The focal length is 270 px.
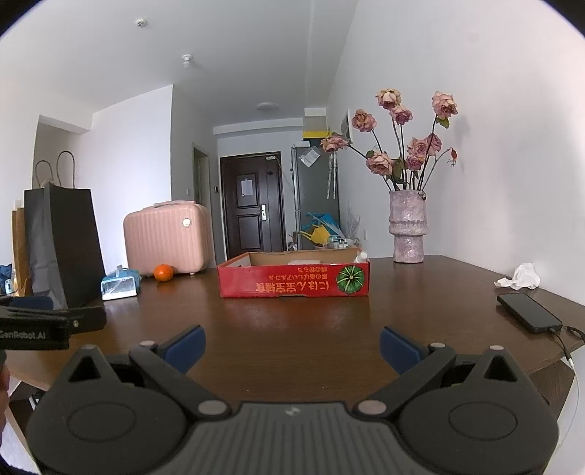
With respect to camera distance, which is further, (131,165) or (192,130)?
(192,130)

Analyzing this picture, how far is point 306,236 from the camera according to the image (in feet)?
10.574

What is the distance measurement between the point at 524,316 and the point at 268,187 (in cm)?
501.5

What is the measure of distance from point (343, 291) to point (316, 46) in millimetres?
2662

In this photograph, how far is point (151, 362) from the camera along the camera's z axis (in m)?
0.072

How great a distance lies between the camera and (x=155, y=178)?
9.141 feet

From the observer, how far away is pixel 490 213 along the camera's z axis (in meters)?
0.642

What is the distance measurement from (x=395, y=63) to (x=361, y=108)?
31.65 inches

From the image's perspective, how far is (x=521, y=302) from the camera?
1.177ft

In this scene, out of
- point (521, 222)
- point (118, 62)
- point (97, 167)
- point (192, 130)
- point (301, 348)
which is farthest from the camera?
point (192, 130)

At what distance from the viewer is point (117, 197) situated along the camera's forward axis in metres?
2.791

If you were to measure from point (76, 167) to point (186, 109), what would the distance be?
69.67 inches

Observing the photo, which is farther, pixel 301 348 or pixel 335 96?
pixel 335 96

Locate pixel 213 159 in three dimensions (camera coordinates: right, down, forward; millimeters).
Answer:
(-1468, -1900, 4518)

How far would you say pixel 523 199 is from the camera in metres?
0.489

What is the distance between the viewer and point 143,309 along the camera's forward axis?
526 mm

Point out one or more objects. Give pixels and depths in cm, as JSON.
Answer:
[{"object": "brown table", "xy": [293, 322], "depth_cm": 44.1}, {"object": "pink case", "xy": [166, 238], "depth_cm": 82.5}]

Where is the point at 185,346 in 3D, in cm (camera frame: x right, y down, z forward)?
(-4.7, 3.5, 10.7)
